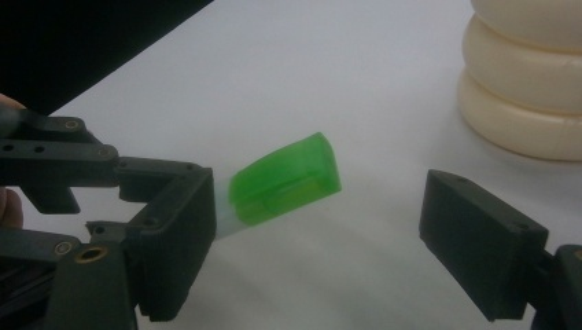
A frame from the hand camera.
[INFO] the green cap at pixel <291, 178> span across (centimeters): 2.3
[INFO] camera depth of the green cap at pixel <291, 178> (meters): 0.108
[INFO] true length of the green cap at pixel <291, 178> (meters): 0.041
